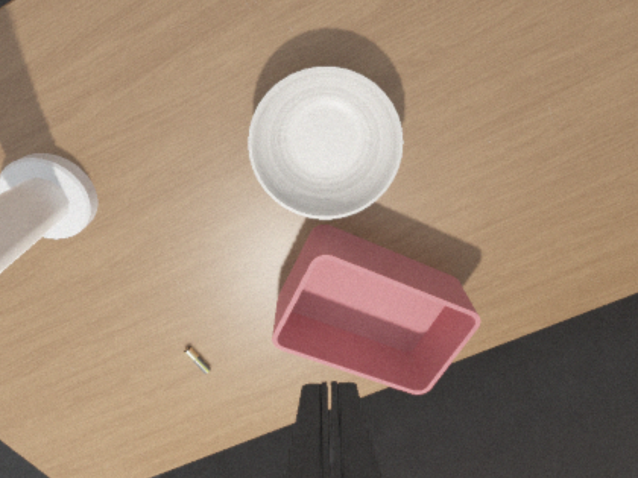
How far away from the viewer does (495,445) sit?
0.611 m

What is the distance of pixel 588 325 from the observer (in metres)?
0.696

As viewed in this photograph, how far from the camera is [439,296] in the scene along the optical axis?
1.454 ft

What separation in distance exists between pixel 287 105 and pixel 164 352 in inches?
14.29

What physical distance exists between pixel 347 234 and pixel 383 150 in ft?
0.350

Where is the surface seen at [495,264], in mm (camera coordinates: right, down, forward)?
(216, 31, 504)

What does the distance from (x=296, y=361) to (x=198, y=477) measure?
454 millimetres

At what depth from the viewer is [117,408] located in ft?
1.985

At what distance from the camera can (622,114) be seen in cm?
42.2

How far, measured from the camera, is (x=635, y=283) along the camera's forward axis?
1.704 ft

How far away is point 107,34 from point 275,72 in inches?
6.10

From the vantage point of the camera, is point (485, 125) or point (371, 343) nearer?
point (485, 125)

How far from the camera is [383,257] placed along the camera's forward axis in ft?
1.530

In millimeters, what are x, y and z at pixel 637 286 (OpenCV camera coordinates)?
(405, 60, 522)

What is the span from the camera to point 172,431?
0.629m

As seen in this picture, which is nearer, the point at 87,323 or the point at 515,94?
the point at 515,94

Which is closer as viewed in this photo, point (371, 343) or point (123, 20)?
point (123, 20)
